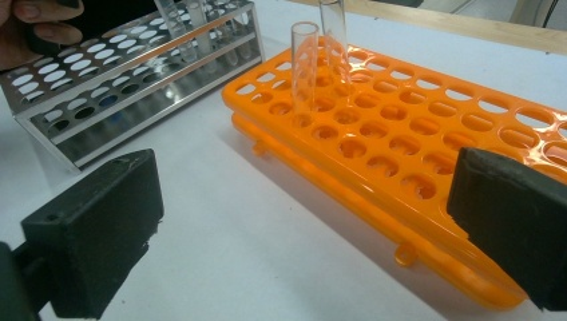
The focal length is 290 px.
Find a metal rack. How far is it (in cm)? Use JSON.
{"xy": [71, 91], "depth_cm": 23.9}
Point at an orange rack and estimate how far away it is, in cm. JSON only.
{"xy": [375, 145], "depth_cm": 17.9}
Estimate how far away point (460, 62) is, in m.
0.31
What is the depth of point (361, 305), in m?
0.16
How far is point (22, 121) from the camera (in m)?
0.23
